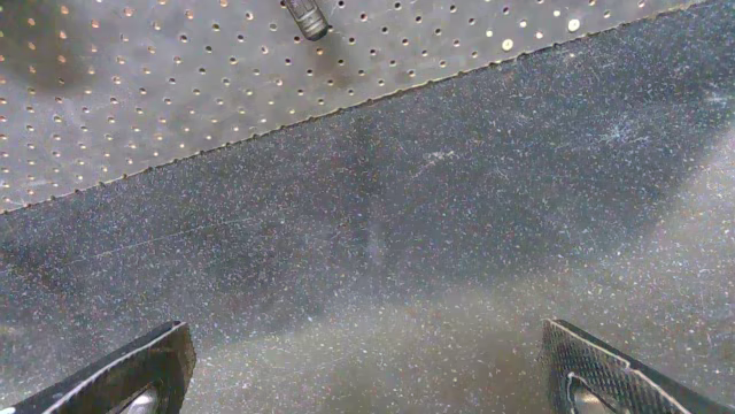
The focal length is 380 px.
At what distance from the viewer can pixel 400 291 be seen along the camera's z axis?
197mm

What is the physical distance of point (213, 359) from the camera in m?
0.201

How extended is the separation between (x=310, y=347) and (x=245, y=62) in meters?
0.218

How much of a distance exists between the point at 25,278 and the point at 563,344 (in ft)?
1.204

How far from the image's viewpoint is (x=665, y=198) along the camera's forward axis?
0.192 meters

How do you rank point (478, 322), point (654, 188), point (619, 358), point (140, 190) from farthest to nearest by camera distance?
1. point (140, 190)
2. point (654, 188)
3. point (478, 322)
4. point (619, 358)

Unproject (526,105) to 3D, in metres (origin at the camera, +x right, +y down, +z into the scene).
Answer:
(0.114, -0.074, 0.265)

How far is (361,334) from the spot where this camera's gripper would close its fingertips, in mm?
94

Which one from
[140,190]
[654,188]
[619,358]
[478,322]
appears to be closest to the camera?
[619,358]

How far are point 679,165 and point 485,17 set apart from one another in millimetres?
166

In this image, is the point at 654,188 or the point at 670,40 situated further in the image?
the point at 670,40

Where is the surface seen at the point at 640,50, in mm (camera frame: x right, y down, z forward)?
(202, -118, 273)

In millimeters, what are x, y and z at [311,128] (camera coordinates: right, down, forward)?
(-45, -69, 315)

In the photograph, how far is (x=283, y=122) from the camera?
324mm

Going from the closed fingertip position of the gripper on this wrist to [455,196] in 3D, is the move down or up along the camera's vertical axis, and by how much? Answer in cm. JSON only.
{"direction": "up", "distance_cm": 3.9}

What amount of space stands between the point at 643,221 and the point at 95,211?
1.297ft

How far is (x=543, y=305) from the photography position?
17.4 cm

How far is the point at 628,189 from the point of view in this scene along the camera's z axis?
20.1 cm

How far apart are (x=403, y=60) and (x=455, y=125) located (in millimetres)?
73

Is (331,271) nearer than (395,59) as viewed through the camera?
Yes

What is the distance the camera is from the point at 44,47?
269 mm

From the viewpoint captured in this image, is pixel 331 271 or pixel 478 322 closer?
pixel 478 322

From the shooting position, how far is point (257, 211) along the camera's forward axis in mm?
266

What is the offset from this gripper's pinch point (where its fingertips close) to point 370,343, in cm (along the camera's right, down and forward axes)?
(0.2, 3.4, 8.5)

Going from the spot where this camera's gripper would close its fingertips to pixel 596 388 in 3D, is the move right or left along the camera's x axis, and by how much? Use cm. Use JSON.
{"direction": "right", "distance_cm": 4.5}

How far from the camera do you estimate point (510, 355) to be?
6.44 inches

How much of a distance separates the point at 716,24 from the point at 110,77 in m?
0.449
